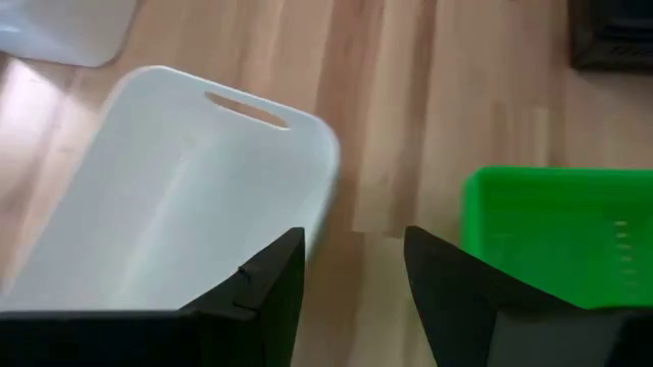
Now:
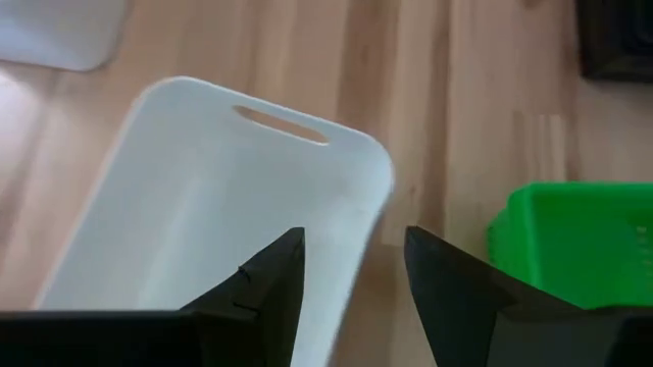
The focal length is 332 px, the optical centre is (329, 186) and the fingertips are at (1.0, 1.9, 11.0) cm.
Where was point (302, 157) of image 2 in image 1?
[269, 143]
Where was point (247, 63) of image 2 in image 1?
[237, 58]
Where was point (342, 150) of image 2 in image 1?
[299, 134]
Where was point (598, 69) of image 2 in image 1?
[580, 59]
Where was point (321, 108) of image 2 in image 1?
[300, 101]
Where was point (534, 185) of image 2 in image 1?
[484, 168]
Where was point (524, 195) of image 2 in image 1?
[474, 178]
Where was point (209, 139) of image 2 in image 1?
[193, 127]
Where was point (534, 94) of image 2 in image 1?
[518, 85]
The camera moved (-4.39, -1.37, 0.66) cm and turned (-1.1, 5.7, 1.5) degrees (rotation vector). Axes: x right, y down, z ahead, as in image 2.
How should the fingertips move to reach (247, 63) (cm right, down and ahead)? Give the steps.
Match in image 1: (237, 58)
Lens distortion: small
Corrected for the turn = (237, 58) rotated by (1.1, -5.7, -1.5) degrees = (196, 49)
Disparity in x = 196 - 247 = -51 px
Pixels from centre = 196 - 329 = -133 px
Depth = (focal length * move right - pixels from centre * move ahead) / disparity = (332 * (-4.39) - (-133) * 0.66) / (-51) = (-1457.48 - (-87.78)) / (-51) = -1369.7 / (-51) = 26.9 cm
Right of the camera = (x - centre x) * depth / focal length = (247 - 329) * 26.9 / 332 = -6.6 cm
Down from the camera = (y - centre y) * depth / focal length = (63 - 186) * 26.9 / 332 = -10.0 cm
From the fingertips = (right, down, depth) - fingertips = (-6.6, -10.0, 26.9) - (1.0, 1.9, 11.0) = (-7.6, -11.9, 15.9) cm
Between the fingers? no
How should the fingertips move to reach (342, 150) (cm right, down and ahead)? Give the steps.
Match in image 1: (299, 134)
Lens distortion: small
Corrected for the turn = (299, 134) rotated by (1.1, -5.7, -1.5) degrees = (264, 128)
Disparity in x = 264 - 342 = -78 px
Pixels from centre = 264 - 329 = -65 px
Depth = (focal length * move right - pixels from centre * move ahead) / disparity = (332 * (-4.39) - (-65) * 0.66) / (-78) = (-1457.48 - (-42.9)) / (-78) = -1414.58 / (-78) = 18.1 cm
Right of the camera = (x - centre x) * depth / focal length = (342 - 329) * 18.1 / 332 = 0.7 cm
Down from the camera = (y - centre y) * depth / focal length = (150 - 186) * 18.1 / 332 = -2.0 cm
From the fingertips = (right, down, depth) - fingertips = (0.7, -2.0, 18.1) - (1.0, 1.9, 11.0) = (-0.3, -3.9, 7.1) cm
Between the fingers? no
